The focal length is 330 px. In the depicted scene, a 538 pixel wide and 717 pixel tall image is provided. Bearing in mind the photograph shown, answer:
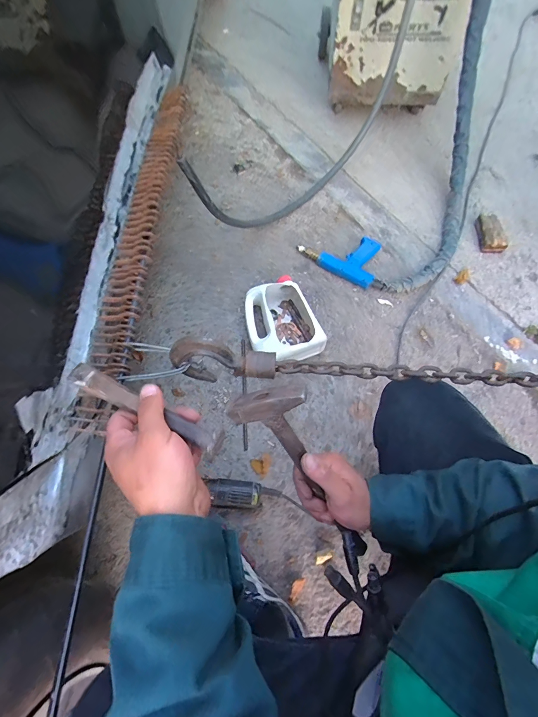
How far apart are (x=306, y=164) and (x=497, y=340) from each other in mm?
867

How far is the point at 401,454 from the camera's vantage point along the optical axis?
0.529m

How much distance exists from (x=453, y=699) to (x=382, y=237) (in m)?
1.064

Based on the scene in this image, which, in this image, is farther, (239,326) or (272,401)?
(239,326)

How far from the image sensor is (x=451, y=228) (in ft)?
3.199

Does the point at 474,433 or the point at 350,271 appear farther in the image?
the point at 350,271

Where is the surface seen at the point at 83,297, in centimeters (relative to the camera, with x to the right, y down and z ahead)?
(-23.3, -7.6, 41.0)

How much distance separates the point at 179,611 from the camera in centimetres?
22.0

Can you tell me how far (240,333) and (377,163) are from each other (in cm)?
81.7

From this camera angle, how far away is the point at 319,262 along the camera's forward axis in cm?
98.6

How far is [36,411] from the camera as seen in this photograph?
0.323 metres

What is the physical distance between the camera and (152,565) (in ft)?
0.769

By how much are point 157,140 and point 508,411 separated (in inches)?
38.62

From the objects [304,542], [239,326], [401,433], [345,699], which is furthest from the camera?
[239,326]

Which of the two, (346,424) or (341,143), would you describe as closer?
(346,424)

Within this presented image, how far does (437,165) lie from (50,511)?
1443mm

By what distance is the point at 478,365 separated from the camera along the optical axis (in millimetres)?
867

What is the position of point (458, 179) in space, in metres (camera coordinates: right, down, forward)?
(0.610, -0.574, 1.052)

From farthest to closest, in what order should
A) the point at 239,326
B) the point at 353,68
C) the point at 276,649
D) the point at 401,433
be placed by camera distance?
the point at 353,68
the point at 239,326
the point at 401,433
the point at 276,649

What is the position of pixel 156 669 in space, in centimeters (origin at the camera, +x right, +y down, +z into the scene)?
(-7.0, 19.3, 20.3)

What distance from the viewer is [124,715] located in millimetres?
192

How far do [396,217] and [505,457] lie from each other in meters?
0.858

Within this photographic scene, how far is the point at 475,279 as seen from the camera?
955 millimetres
